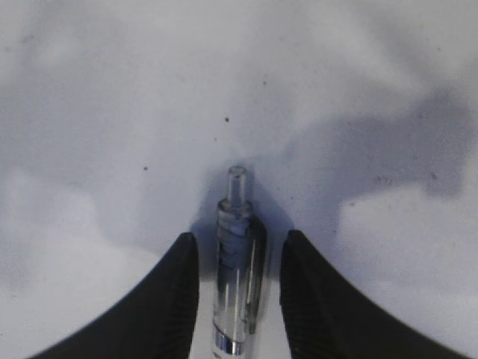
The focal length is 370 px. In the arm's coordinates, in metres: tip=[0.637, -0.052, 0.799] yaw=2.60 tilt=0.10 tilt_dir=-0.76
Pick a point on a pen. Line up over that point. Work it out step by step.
Pen: at (235, 259)
Going straight down, the gripper lands at: (236, 242)
Offset right in the image: about 0.001 m
Offset up in the image: about 0.001 m
Image right, in the arm's axes = (cos(yaw), sin(yaw)) = (cos(2.60), sin(2.60)) = (-0.857, 0.516)
Image up, in the arm's axes = (-sin(yaw), cos(yaw)) = (-0.516, -0.857)
Move = offset right * image right + offset up * image up = 0.001 * (-0.857, 0.516) + 0.001 * (-0.516, -0.857) = (-0.001, 0.000) m
New position = tip + move = (0.637, -0.052) + (-0.001, 0.000) = (0.636, -0.052) m
Distance to move = sqrt((-0.001)^2 + 0.000^2) = 0.001 m
Lined up before moving (within 0.02 m)? 0.001 < 0.02, so yes
